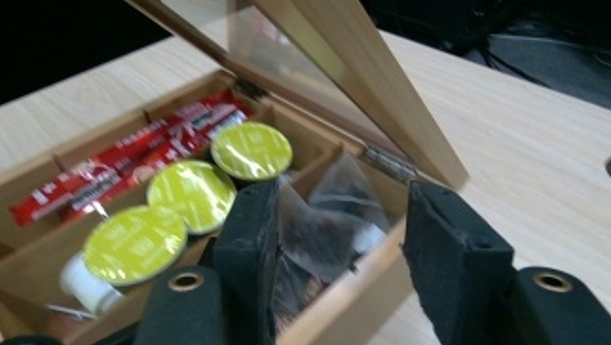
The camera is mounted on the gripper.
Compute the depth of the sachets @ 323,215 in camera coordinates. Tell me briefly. Looks like 23.2 centimetres.
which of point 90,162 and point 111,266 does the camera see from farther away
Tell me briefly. point 90,162
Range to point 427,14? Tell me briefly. 170.3 centimetres, roughly.
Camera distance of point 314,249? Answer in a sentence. It's 22.2 centimetres away.
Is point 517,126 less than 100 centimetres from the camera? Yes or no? yes
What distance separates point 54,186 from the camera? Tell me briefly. Maybe 25.2 centimetres.
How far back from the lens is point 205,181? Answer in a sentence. Its depth is about 26.0 centimetres.
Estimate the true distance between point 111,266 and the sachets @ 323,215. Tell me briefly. Just about 11.3 centimetres.
